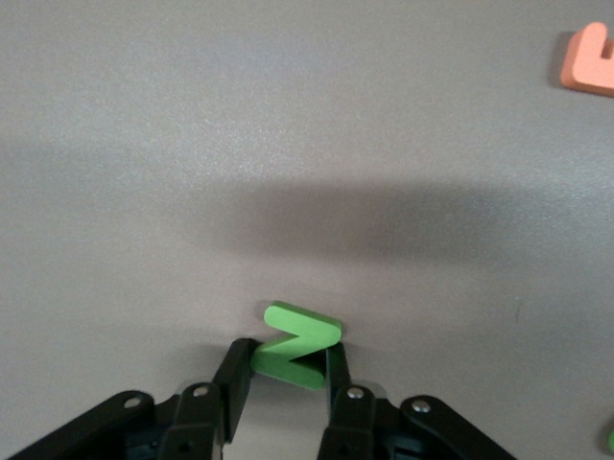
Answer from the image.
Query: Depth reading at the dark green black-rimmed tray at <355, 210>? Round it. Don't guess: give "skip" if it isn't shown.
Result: skip
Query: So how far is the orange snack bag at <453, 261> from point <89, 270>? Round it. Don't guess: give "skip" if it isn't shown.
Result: skip
Query: If I drew a straight line from the green letter at <299, 343> to point <194, 219>, how long would it be? Round it. Don't guess: give "skip" if it isn't shown.
Result: 7 cm
